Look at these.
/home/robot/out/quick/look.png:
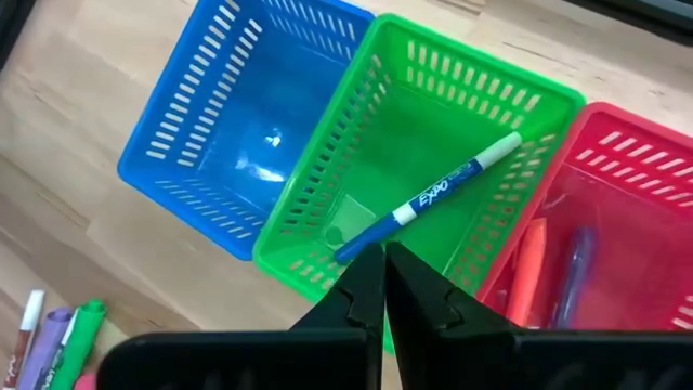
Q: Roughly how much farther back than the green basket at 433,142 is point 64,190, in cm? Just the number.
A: 7.6
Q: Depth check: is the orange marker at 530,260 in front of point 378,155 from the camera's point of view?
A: yes
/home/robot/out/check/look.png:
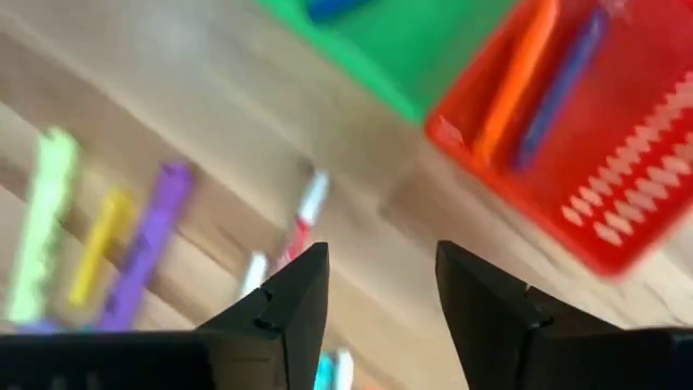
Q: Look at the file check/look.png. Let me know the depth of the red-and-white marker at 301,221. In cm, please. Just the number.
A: 20.5
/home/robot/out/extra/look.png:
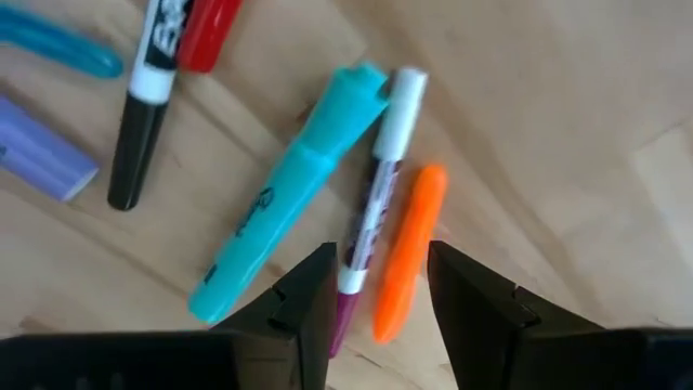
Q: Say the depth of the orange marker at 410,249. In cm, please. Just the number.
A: 14.1
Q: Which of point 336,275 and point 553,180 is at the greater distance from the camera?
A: point 553,180
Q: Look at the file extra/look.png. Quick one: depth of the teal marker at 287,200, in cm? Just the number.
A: 12.2
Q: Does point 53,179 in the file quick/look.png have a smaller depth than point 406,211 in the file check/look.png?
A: no
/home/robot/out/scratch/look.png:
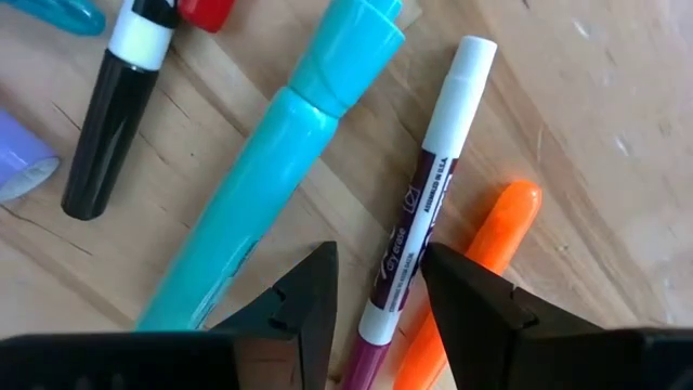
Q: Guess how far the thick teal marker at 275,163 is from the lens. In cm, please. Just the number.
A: 7.6
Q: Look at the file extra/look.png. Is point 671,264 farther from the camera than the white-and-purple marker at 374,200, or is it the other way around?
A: point 671,264
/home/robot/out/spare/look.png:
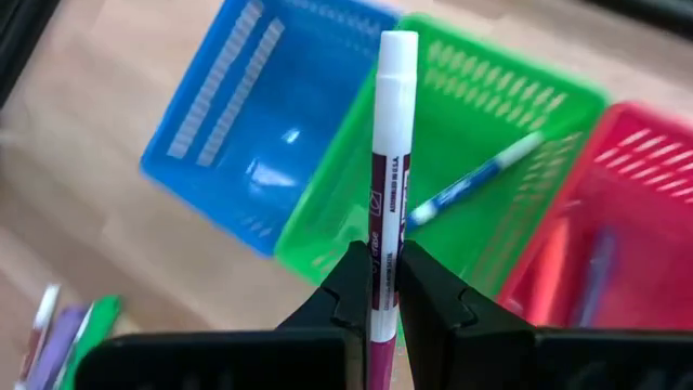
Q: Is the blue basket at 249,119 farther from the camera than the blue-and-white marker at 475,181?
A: yes
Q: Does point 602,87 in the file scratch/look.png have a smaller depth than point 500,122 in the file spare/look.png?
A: yes
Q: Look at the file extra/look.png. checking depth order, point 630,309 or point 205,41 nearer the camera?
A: point 205,41
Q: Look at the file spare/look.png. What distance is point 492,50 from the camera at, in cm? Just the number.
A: 17.3
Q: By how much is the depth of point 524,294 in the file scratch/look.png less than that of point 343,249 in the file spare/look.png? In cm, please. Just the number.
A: 16.8
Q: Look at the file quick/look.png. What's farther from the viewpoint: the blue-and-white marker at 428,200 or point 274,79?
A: point 274,79
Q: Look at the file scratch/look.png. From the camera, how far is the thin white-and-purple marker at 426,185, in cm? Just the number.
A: 8.5
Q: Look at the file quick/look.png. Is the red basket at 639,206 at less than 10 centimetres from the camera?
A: no
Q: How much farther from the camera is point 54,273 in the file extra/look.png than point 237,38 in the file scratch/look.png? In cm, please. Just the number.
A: 8.9
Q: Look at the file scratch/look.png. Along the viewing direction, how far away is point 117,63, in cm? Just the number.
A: 7.0
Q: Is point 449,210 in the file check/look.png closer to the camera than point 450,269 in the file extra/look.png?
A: no
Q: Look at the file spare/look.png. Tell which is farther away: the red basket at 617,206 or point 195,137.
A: point 195,137
